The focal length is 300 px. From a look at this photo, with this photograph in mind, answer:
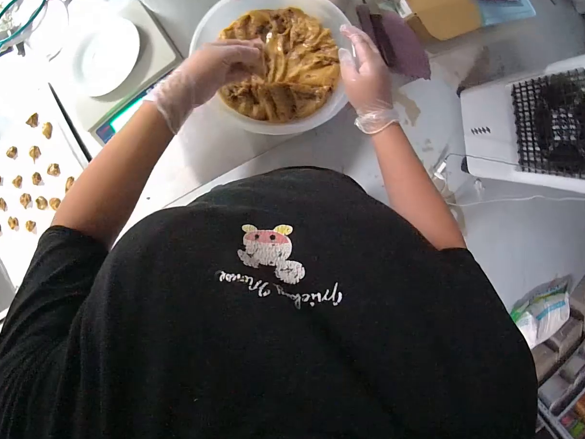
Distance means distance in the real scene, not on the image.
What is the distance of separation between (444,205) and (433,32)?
363 mm

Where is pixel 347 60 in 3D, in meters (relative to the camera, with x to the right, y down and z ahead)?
(0.080, -0.212, 0.354)

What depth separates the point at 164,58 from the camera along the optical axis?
398mm

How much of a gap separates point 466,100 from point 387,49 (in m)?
1.08

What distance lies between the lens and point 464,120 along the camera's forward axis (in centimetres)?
126.1

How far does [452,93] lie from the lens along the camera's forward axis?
4.248 ft

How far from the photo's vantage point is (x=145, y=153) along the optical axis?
0.924 feet

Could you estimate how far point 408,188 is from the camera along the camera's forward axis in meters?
0.35

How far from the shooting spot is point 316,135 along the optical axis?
46.21 inches

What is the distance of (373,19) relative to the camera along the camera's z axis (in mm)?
452

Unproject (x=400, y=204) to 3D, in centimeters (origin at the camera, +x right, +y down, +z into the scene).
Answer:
(13.5, -1.8, 35.1)

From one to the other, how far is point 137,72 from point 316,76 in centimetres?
29.4

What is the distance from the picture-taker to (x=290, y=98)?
43.3 cm

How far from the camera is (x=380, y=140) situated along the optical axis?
0.36m

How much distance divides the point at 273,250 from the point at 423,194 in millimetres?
240

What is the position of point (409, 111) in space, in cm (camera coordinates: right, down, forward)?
(59.1, -52.4, 131.3)

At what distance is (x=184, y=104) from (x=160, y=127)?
0.130ft
